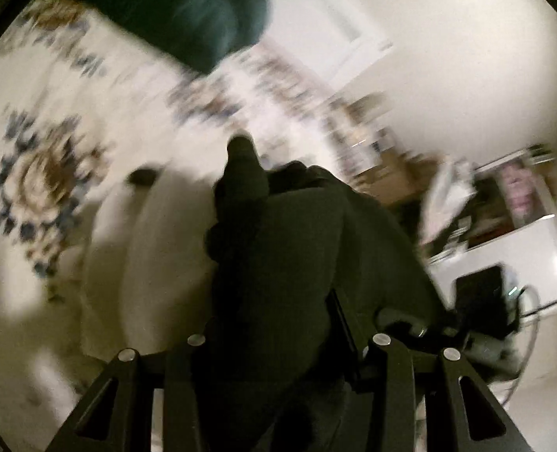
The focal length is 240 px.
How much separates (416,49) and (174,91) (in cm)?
131.4

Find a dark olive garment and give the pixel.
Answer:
(287, 254)

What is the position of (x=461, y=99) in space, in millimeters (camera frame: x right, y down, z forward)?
(1285, -917, 1151)

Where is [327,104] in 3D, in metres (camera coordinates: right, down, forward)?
(0.223, -0.572, 1.007)

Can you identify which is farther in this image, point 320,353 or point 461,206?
point 461,206

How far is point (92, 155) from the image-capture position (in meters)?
0.22

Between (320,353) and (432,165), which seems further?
(432,165)

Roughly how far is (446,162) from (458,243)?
58.9 centimetres

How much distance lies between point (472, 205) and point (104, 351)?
2.03 m

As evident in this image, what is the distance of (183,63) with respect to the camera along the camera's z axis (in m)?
0.39

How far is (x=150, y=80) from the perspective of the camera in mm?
317

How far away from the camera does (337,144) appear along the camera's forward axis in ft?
2.84

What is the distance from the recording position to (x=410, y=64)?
99.8cm

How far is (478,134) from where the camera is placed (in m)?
1.44

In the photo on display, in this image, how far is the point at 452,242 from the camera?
52.36 inches

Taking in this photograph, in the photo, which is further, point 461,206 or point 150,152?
point 461,206

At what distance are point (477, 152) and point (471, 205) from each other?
31.87 inches

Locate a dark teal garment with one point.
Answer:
[192,11]

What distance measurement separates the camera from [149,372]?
6.5 centimetres
